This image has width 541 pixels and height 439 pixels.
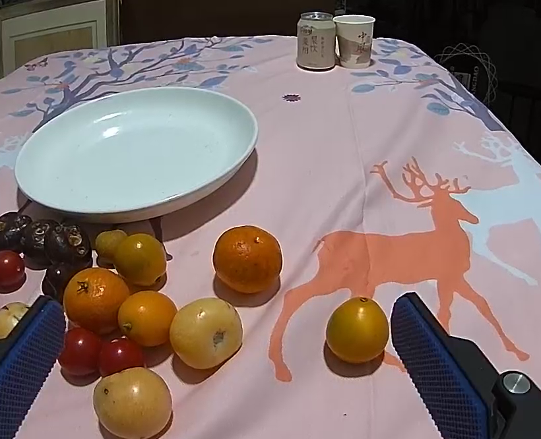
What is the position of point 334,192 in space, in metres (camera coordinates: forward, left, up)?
(0.373, -0.059, 0.024)

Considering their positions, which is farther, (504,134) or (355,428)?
(504,134)

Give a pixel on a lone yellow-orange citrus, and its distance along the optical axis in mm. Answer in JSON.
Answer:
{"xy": [356, 329], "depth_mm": 225}

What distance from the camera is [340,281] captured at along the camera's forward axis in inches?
11.24

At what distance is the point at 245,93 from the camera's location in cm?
56.9

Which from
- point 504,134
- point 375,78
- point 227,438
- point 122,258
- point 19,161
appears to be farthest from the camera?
point 375,78

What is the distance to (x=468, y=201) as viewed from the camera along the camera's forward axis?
361mm

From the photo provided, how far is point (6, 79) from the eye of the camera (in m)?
0.68

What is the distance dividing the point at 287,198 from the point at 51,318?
288mm

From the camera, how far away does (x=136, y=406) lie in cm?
18.0

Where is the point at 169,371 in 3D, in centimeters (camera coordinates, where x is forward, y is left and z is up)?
(23.2, 5.9, -9.4)

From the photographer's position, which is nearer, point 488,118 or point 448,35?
point 488,118

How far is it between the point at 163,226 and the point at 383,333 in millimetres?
205

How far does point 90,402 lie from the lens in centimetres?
20.8

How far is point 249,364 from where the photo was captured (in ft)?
0.76

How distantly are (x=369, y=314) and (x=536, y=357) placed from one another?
13.0 cm

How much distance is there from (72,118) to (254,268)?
0.34 m

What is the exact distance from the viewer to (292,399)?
216 mm

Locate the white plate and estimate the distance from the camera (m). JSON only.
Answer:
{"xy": [69, 157], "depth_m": 0.416}
